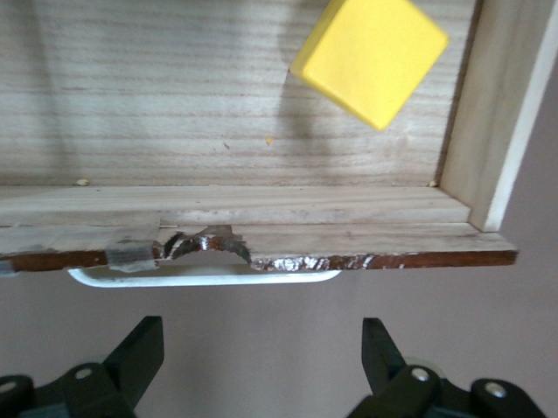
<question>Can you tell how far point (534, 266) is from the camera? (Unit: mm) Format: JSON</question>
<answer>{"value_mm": 397}</answer>
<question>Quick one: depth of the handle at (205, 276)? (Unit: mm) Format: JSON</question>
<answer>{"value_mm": 211}</answer>
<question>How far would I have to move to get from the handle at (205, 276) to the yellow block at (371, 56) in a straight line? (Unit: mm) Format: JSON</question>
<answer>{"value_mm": 153}</answer>
